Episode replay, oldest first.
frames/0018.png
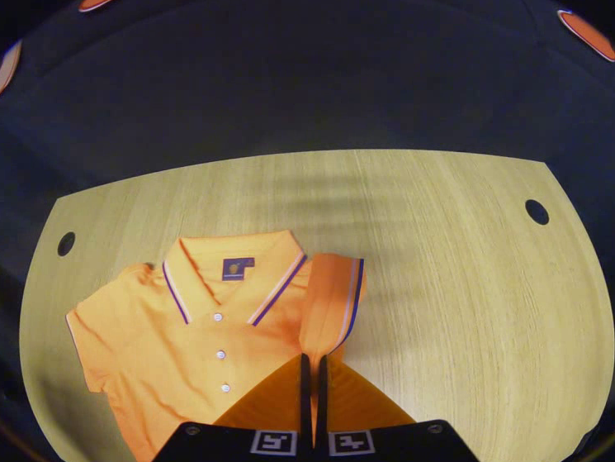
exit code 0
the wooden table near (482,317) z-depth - 25.3cm
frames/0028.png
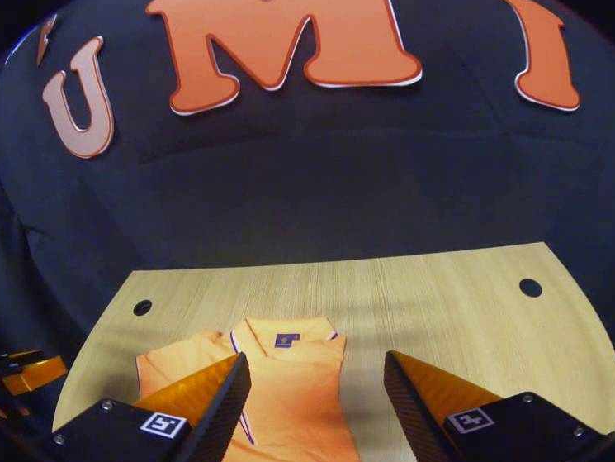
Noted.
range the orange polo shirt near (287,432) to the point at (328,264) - 39.3cm
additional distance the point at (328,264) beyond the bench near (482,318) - 21.0cm
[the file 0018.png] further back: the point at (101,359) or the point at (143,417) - the point at (101,359)
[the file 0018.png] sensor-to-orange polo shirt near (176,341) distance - 25.5cm
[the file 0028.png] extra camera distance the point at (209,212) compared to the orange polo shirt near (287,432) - 25.6cm
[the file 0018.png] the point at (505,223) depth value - 32.2cm
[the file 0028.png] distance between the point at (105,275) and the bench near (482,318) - 109.8cm
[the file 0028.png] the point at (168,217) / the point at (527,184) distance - 74.1cm
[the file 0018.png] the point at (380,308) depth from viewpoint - 27.5cm
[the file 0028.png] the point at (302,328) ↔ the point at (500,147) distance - 48.5cm
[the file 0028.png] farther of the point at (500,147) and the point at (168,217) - the point at (168,217)
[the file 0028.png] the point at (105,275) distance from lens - 73.6cm
